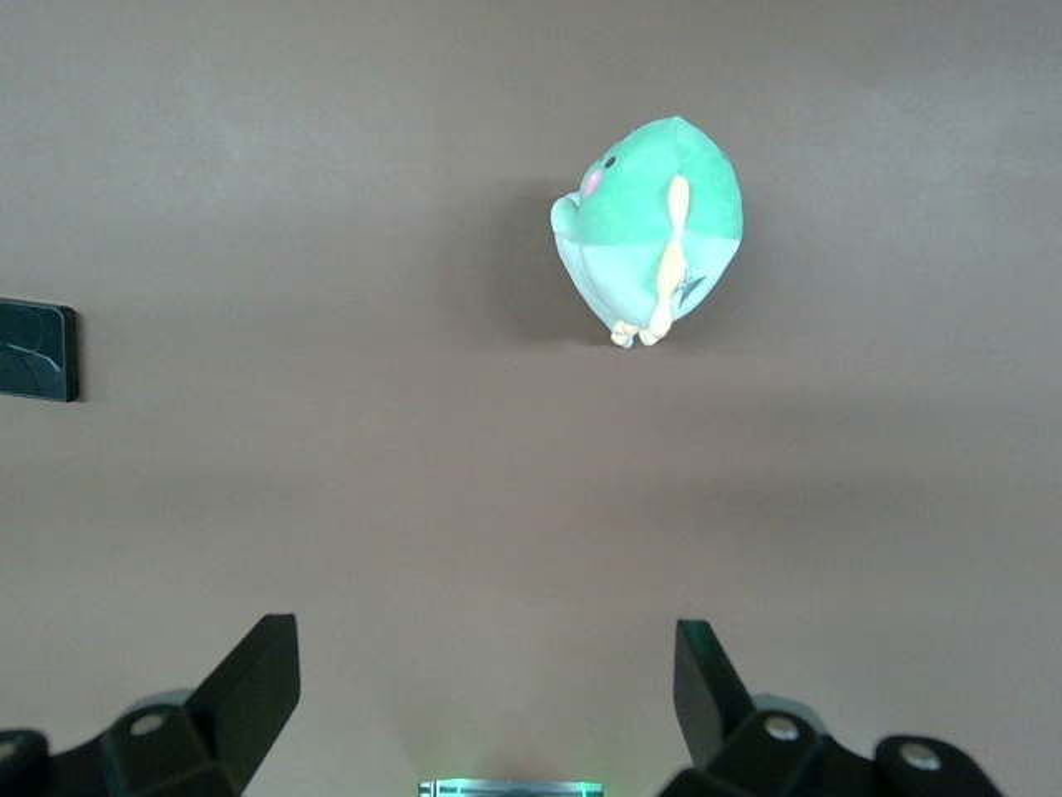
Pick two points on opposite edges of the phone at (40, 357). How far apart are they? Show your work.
True size ≈ 8.3 cm
Edges: (40, 303), (40, 397)
Size in pixels = 397 - 303 = 94 px
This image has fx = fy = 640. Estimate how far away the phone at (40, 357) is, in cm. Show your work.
Distance = focal length · true size / size in pixels = 640 · 8.3 / 94 = 56.5 cm
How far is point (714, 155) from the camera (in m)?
0.382
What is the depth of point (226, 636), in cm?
63.1
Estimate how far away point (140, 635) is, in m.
0.630
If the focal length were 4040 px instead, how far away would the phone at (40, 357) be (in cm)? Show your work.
Distance = focal length · true size / size in pixels = 4040 · 8.3 / 94 = 356.7 cm
